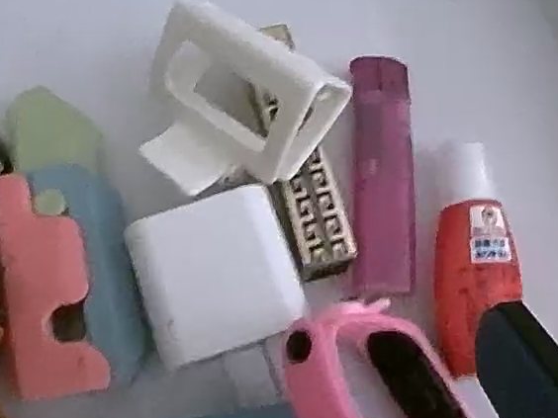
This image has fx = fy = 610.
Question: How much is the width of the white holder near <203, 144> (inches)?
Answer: 2.0 in or so.

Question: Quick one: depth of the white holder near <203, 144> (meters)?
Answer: The camera is 0.176 m from the white holder near <203, 144>.

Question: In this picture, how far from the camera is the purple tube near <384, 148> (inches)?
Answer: Somewhere near 7.4 in.

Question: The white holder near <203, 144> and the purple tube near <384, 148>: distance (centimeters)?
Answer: The distance is about 5.8 cm.

